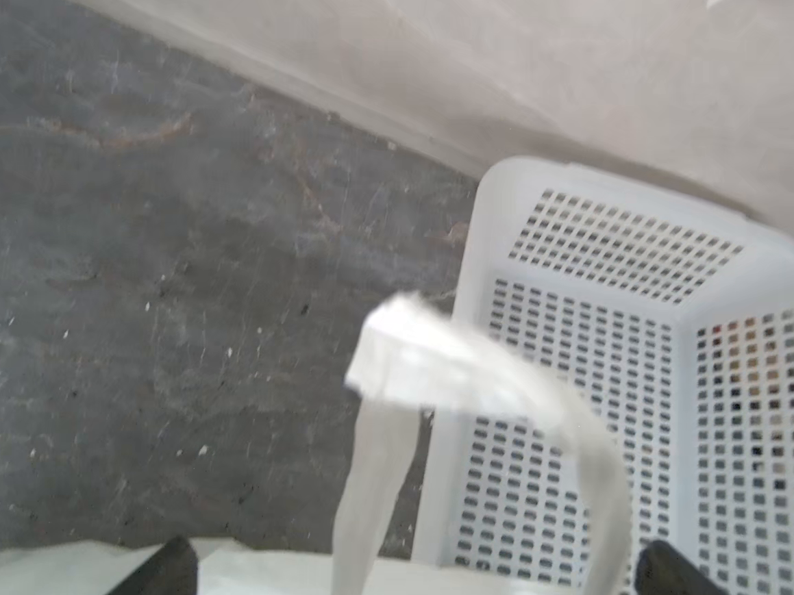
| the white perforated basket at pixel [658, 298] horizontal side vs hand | right |
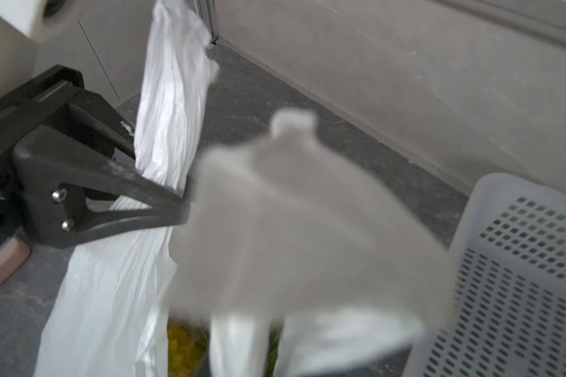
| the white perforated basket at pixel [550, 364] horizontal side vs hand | right |
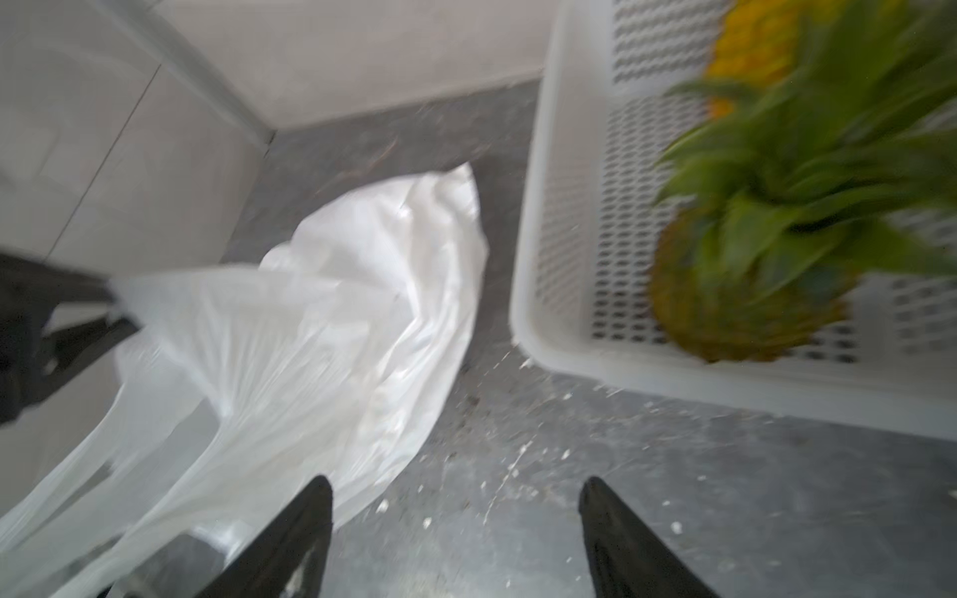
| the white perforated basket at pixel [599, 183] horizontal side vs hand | right |
